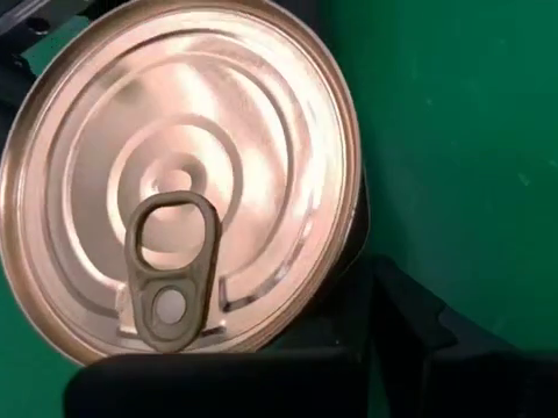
(1) Distance from the end of the fingers to the tin lid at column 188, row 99, please. (Unit: m)
Solution: 0.069
